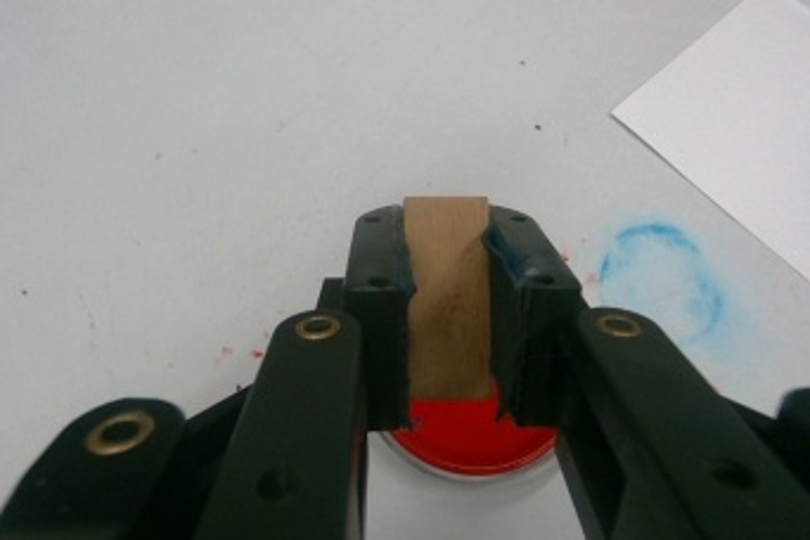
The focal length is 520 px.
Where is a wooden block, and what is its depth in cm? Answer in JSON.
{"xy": [444, 219], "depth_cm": 10.0}
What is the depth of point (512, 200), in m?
0.207
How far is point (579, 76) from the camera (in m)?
0.223
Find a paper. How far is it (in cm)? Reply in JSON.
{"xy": [775, 112], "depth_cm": 21.3}
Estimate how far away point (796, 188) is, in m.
0.202
